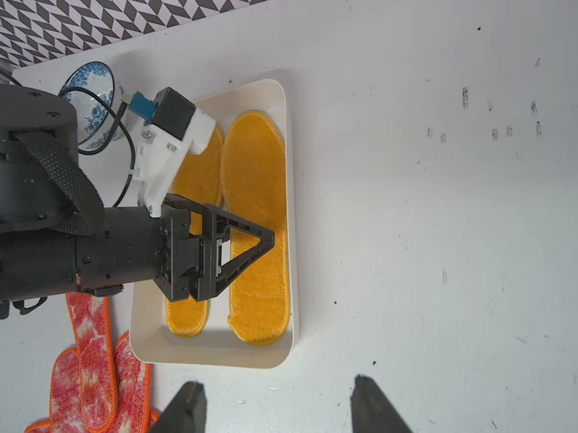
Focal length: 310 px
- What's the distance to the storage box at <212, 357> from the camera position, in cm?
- 29.0 centimeters.
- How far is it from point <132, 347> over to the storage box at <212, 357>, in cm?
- 9.4 centimeters.
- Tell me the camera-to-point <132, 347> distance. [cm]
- 30.9 centimeters.
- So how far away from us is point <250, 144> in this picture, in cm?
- 34.6 centimeters.
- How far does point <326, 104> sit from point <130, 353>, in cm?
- 35.4 centimeters.
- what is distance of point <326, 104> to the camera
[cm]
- 34.7 centimeters.
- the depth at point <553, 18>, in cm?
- 30.3 centimeters.
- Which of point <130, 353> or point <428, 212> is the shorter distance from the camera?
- Point <428, 212>.
